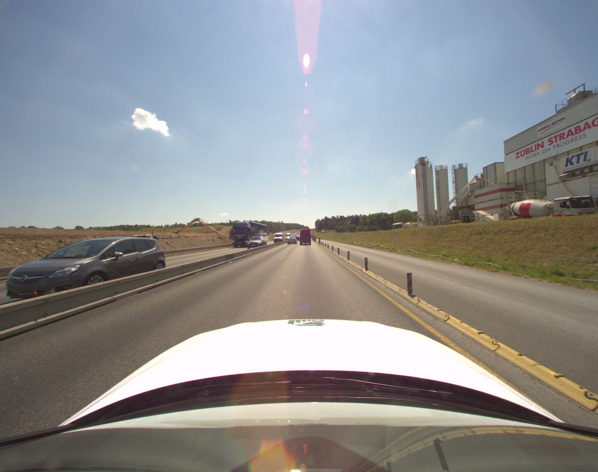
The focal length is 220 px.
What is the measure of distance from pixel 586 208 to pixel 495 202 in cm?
1674

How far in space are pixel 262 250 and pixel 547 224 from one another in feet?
71.2

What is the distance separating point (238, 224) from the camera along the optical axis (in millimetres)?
34378

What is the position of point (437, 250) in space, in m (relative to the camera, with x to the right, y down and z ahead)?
(11.51, 1.33, 19.18)

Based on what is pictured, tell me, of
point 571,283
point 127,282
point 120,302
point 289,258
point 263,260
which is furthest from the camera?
point 289,258

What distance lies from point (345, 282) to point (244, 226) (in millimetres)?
28929

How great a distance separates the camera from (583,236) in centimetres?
1033

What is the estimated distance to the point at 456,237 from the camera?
18971 mm

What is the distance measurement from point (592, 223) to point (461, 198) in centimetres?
5515

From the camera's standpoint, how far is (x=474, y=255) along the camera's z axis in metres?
14.5

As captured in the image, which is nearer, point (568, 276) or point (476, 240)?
point (568, 276)

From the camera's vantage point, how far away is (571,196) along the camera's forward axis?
23.2 meters

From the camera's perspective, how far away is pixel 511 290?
19.8 ft

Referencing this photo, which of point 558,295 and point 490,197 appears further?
point 490,197

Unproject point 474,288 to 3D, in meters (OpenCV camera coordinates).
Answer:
(4.82, 1.49, 6.30)

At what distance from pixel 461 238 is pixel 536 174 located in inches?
1185

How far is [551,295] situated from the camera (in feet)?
18.3

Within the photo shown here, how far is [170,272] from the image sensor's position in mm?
7832

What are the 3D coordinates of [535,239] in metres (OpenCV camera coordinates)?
(12.74, 0.23, 12.28)

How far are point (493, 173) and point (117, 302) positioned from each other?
57.5 meters

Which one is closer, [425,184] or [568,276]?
[568,276]

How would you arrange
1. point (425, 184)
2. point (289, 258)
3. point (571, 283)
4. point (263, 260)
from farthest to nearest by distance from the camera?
point (425, 184) → point (289, 258) → point (263, 260) → point (571, 283)

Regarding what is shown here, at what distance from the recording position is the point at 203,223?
72437 millimetres
